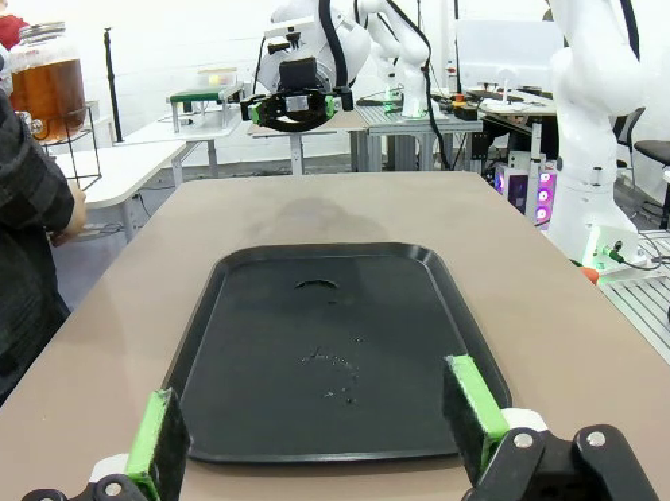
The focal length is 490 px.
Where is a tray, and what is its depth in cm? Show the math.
Position in the image: (328, 360)
Edge pixels: (173, 357), (490, 350)
Size in the image = √((490 - 173)² + (357 - 350)²) = 317 px
Real size ≈ 26.9 cm
Distance = focal length · real size / size in the image = 490 · 26.9 / 317 = 41.6 cm
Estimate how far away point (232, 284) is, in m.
0.55
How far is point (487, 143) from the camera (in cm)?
219.1
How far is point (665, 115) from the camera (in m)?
2.48
